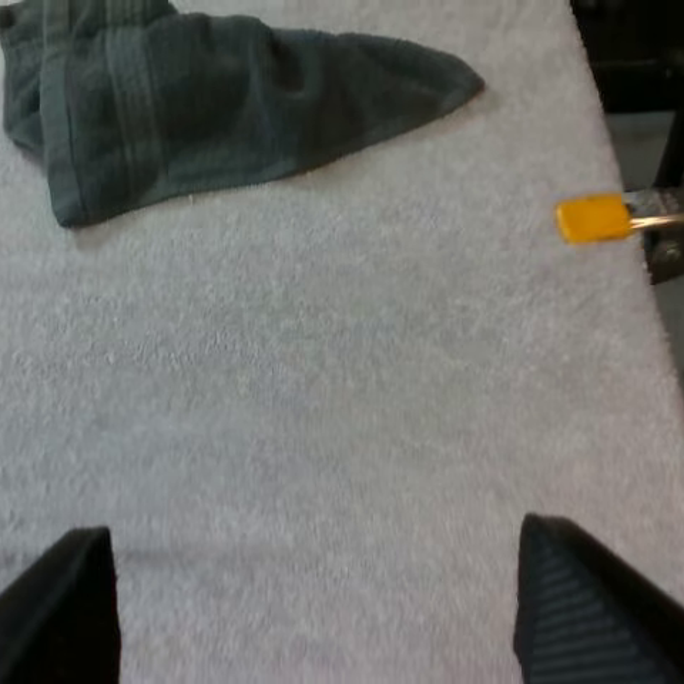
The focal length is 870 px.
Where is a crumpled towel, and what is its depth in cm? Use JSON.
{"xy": [203, 100], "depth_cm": 51.9}
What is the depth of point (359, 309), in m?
0.473
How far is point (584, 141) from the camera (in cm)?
51.6
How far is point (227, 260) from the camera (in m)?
0.507
